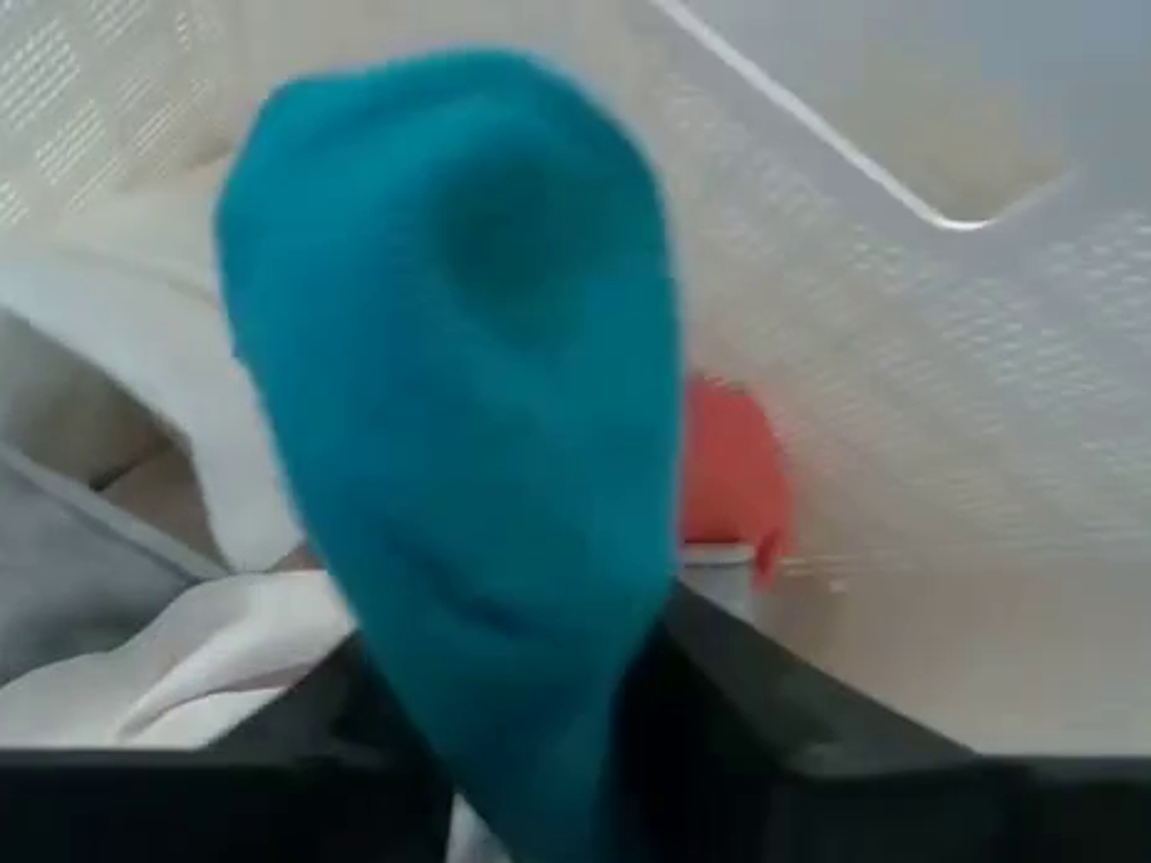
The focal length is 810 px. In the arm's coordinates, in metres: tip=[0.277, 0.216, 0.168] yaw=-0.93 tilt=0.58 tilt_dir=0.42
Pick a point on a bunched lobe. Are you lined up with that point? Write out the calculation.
Bunched lobe: pixel (455, 425)
Going straight down, the gripper lands at: (546, 593)
Error right in the image ≈ -0.018 m
Error up in the image ≈ 0.011 m
Image right, in the arm's axes = (cos(yaw), sin(yaw)) = (cos(-0.93), sin(-0.93)) = (0.598, -0.802)
Image up, in the arm's axes = (-sin(yaw), cos(yaw)) = (0.802, 0.598)
Move = error right × image right + error up × image up = -0.018 × (0.598, -0.802) + 0.011 × (0.802, 0.598) = (-0.002, 0.021) m
Goal = tip + move = (0.277, 0.216) + (-0.002, 0.021) = (0.275, 0.237) m
Distance to move = √((-0.002)² + 0.021²) = 0.021 m
Lined up (within 0.02 m)? 0.021 ≥ 0.02, so no
